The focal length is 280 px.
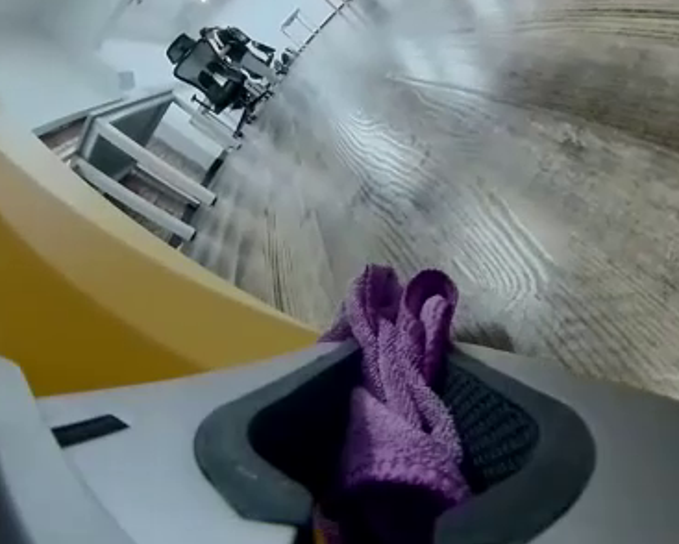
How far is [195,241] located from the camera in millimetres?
1331

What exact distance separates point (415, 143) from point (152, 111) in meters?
2.18

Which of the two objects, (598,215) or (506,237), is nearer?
(598,215)

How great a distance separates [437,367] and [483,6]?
43.2cm

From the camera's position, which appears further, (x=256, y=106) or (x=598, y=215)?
(x=256, y=106)

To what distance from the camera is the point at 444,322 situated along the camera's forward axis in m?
0.10

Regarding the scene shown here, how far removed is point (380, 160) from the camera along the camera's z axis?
26.8cm

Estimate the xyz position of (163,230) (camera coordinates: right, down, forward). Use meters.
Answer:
(-1.345, -0.258, 2.018)

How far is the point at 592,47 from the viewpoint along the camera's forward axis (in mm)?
100

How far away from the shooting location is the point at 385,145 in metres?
0.27

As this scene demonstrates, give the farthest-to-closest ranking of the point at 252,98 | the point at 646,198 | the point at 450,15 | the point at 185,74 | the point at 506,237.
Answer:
the point at 252,98
the point at 185,74
the point at 450,15
the point at 506,237
the point at 646,198

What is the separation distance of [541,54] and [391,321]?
233 mm

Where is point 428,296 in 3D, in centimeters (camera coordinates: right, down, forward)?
(3.5, 1.1, 10.9)

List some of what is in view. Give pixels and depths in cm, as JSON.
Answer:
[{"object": "purple cloth", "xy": [393, 352], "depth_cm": 10.3}]

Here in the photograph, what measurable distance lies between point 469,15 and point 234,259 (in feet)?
1.93

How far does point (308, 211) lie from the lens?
1.180 ft

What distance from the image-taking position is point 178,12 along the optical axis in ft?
9.46

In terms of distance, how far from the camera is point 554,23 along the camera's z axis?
0.13 m
